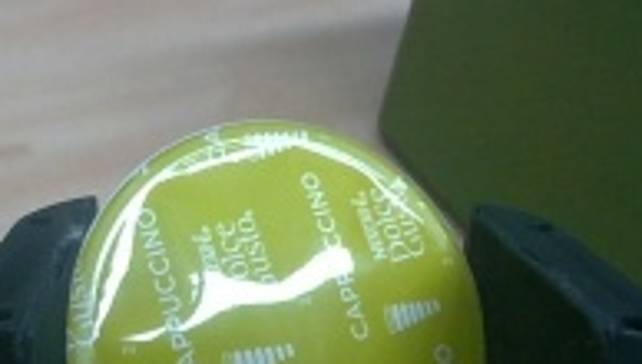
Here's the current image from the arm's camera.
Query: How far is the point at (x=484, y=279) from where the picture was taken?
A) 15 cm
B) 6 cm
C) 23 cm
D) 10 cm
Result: D
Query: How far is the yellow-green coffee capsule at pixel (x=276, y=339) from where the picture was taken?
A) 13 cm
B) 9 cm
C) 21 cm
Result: B
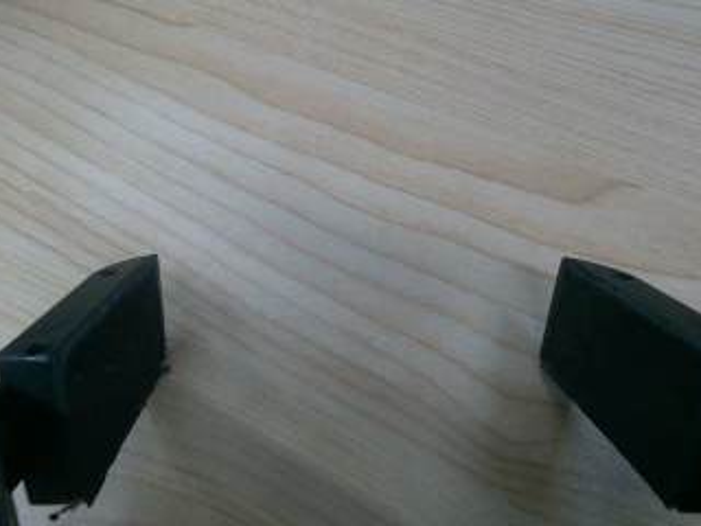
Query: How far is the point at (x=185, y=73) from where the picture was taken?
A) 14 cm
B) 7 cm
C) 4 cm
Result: A
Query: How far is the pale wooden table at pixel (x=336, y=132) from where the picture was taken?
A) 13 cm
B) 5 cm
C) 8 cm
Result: A
